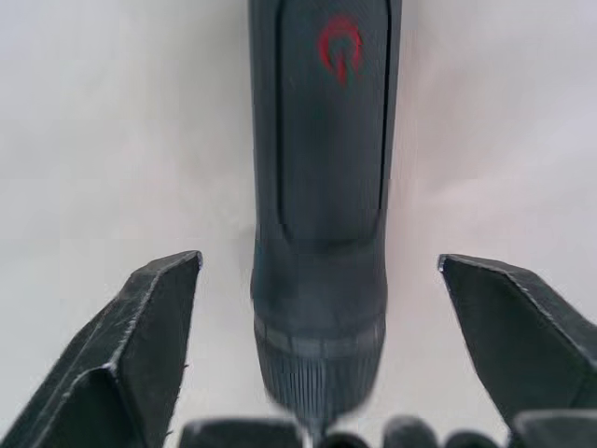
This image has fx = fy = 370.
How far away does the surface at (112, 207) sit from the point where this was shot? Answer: It's about 11.7cm away.
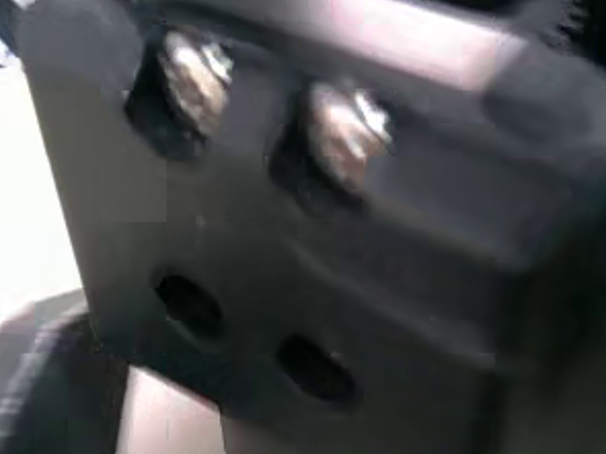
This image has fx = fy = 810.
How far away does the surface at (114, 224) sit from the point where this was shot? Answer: It's about 5.9cm away.
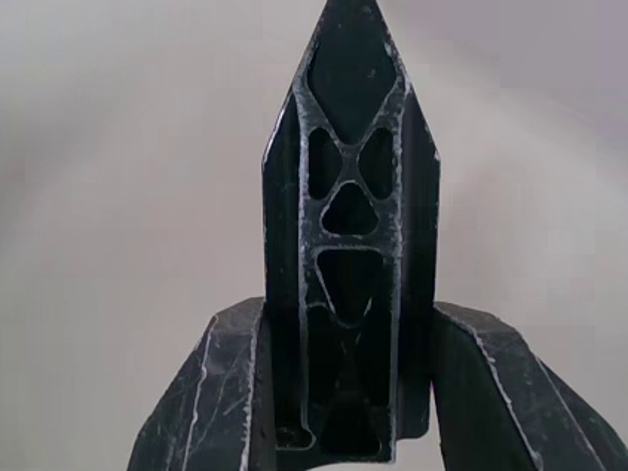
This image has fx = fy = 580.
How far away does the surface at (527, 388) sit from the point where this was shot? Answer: It's about 6.7cm away.
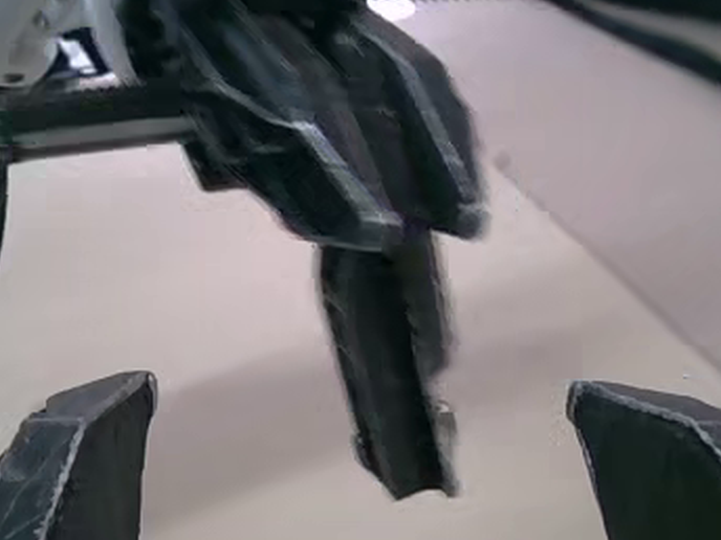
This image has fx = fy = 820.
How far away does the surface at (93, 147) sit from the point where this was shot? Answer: It's about 16.3cm away.
